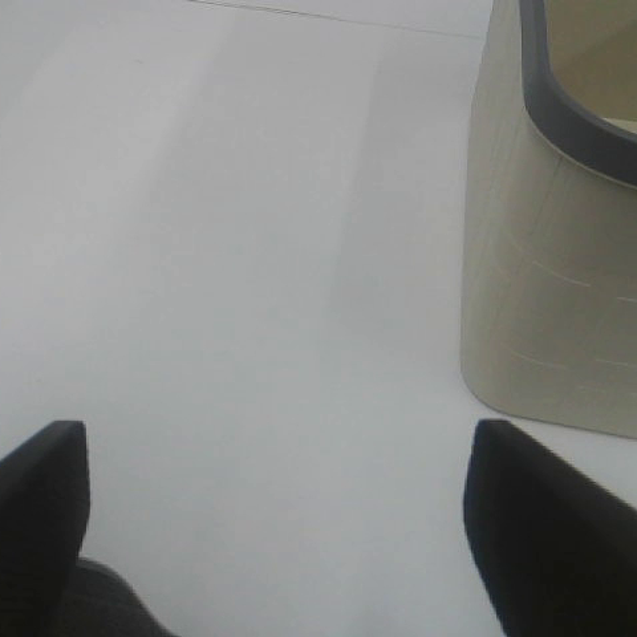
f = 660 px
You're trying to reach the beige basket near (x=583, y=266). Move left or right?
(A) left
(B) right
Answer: (B)
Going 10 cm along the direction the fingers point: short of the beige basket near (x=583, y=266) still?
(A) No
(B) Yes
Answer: (B)
